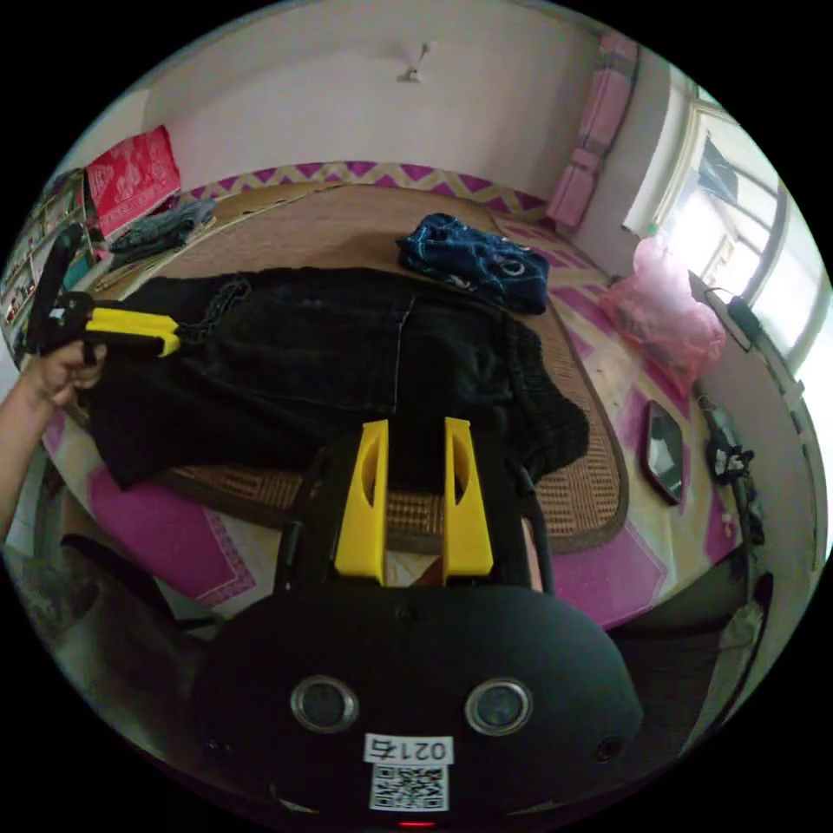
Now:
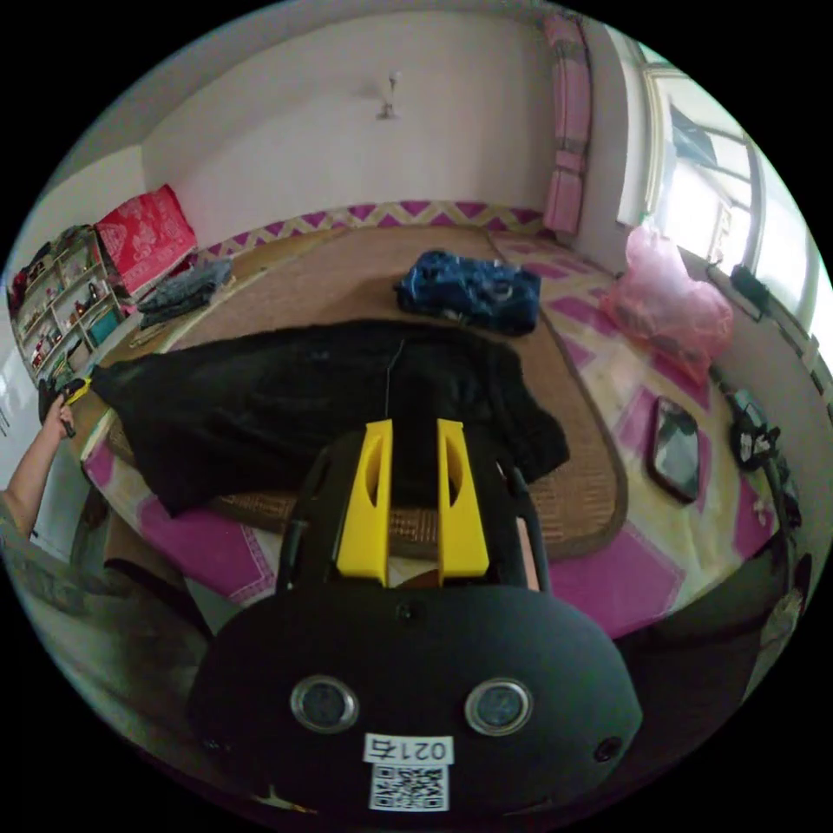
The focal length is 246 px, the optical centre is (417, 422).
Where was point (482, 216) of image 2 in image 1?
[485, 193]
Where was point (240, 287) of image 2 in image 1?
[220, 228]
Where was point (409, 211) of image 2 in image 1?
[410, 175]
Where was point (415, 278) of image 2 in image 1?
[423, 236]
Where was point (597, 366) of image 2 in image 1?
[596, 360]
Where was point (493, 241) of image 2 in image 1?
[494, 219]
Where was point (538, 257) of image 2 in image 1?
[537, 243]
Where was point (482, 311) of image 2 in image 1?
[491, 282]
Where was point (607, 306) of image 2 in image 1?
[607, 305]
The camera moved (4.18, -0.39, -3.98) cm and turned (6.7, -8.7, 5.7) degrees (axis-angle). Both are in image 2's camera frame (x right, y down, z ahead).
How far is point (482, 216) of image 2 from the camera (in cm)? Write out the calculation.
Match in image 1: (485, 193)
Lens distortion: too large to triangulate
Depth ≈ 140.0 cm
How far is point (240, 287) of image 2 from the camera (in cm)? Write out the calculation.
Match in image 1: (220, 228)
Lens distortion: too large to triangulate
Depth ≈ 72.9 cm
